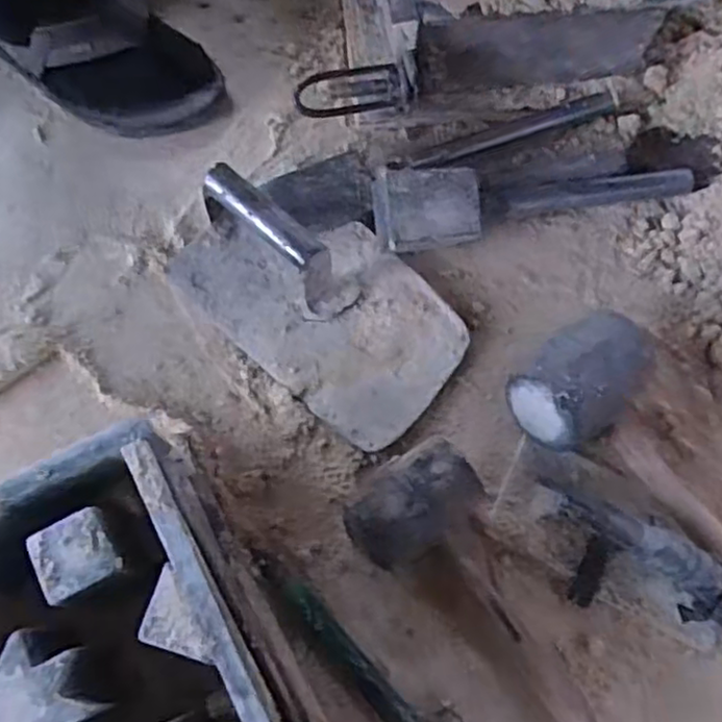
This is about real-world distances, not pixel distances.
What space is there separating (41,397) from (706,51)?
24.40 inches

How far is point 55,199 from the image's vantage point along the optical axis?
0.615 m

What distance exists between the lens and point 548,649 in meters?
0.510

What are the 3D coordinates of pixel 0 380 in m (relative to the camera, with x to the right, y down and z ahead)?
(-0.268, 0.015, 0.543)

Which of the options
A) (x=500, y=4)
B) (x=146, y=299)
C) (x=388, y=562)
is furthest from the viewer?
(x=146, y=299)

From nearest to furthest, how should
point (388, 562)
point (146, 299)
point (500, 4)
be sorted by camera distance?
point (388, 562), point (500, 4), point (146, 299)

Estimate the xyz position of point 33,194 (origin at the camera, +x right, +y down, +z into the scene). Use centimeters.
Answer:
(-27.7, -14.1, 61.8)

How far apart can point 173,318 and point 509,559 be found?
31.3 centimetres

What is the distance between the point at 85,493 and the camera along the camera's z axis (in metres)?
0.423

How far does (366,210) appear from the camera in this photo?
590 millimetres

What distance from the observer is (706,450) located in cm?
55.9

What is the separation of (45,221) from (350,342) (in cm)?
27.8

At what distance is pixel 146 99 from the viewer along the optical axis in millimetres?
625

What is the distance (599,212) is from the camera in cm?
61.6

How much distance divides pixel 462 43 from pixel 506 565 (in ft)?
1.281

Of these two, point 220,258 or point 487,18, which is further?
point 220,258

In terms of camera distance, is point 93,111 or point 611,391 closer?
point 611,391

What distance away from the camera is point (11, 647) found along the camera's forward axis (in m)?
0.369

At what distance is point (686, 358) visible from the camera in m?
0.577

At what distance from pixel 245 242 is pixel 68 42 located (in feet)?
0.737

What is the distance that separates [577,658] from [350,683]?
16.1cm

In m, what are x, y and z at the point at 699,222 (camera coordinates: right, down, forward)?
(0.275, -0.113, 0.594)
